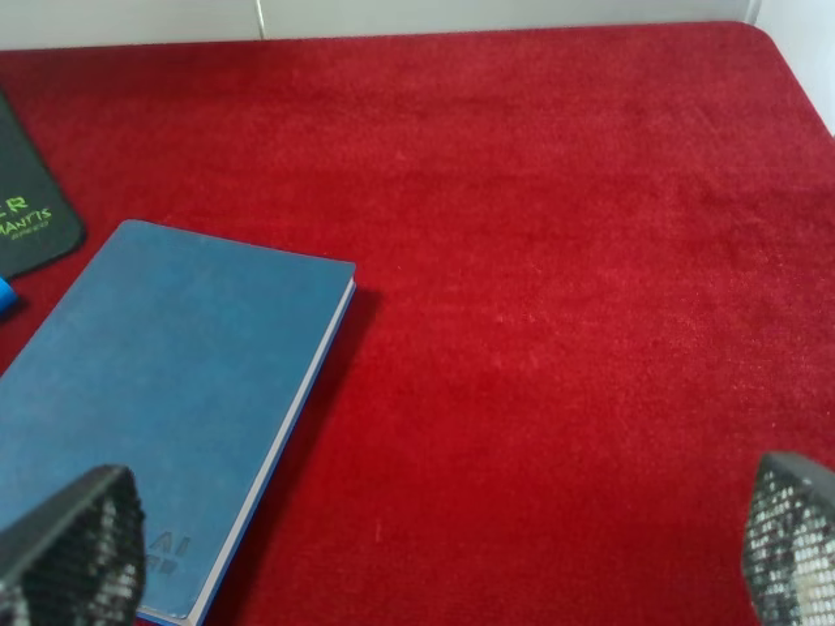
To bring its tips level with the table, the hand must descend 24.7 centimeters.
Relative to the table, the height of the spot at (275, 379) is 1.8 centimeters.
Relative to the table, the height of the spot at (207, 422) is 1.8 centimeters.
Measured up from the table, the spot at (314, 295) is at 1.8 centimeters.
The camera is 35.8 centimeters above the table.
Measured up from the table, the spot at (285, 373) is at 1.8 centimeters.
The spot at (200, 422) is 1.8 centimeters above the table.
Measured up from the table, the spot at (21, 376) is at 1.8 centimeters.
